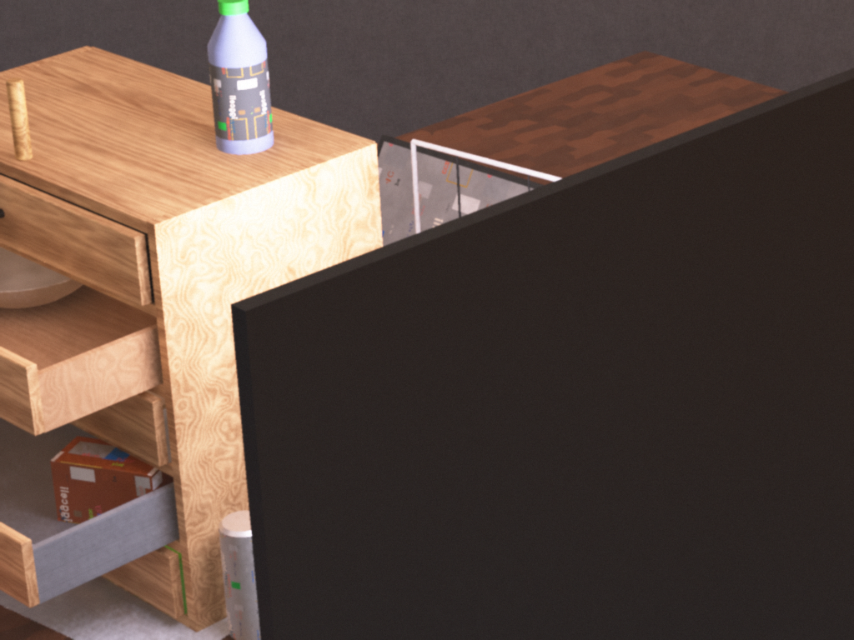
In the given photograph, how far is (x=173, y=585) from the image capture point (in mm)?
2557

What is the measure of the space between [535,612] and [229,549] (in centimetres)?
36.8

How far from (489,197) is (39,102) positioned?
748 millimetres

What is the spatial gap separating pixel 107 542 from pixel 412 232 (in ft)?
3.208

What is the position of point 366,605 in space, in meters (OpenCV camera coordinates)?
(-0.053, 0.250, 2.138)

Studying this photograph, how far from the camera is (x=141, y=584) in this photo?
2.603 m

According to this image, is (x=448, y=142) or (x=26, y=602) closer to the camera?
(x=26, y=602)

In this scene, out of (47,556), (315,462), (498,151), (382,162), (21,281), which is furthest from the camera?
(498,151)

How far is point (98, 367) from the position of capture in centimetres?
240.8

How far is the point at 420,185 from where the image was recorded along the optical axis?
10.987 ft

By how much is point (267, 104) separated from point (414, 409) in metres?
0.551

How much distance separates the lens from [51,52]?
5.318 m

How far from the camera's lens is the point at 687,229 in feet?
7.480

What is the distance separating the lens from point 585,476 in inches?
89.92

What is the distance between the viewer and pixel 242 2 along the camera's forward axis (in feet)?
8.192

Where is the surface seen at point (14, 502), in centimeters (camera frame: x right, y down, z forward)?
(-44.4, 19.6, 263.1)

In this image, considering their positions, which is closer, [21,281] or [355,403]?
[355,403]
